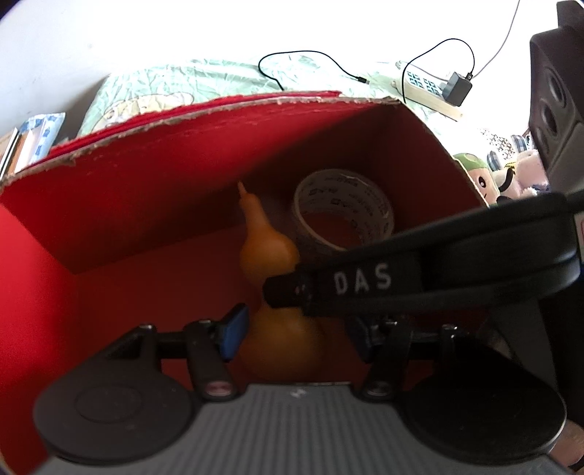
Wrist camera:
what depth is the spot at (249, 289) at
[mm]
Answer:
Maybe 214 mm.
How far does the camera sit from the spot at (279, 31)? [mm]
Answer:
Approximately 409 mm.
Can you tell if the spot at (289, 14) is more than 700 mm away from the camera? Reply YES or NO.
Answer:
NO.
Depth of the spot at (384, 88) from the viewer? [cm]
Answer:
The camera is 46 cm from the spot at (384, 88).
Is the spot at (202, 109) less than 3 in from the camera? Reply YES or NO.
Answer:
NO.
